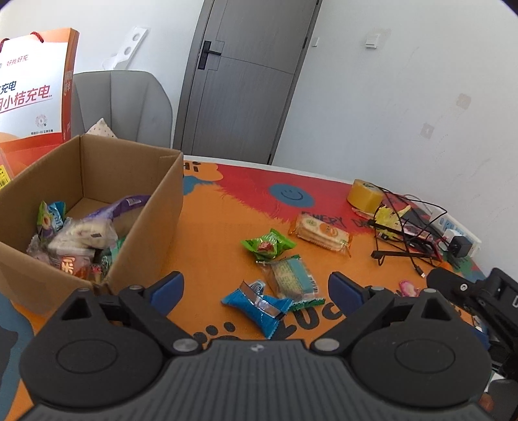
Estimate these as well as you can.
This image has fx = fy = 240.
**Measuring in pixels up from the bottom edge of the photo, is the yellow tape roll at a greater height than the blue packet seen at <259, 306>?**
Yes.

**Suppose the yellow tape roll and the blue packet seen at <259, 306> were aligned directly in front of the lens, one behind the other. Which would hide the other, the yellow tape roll or the blue packet seen at <259, 306>?**
The blue packet.

**Which side of the yellow tape roll would you tap to send it away from the middle of the picture, left or right?**
Left.

**If a flash went off at the camera, which object would its light reach first, the yellow tape roll or the green packet seen at <269, 244>?**
The green packet.

**To slide the yellow tape roll away from the centre of the photo, which side of it should you push on, right or left?**
Left.

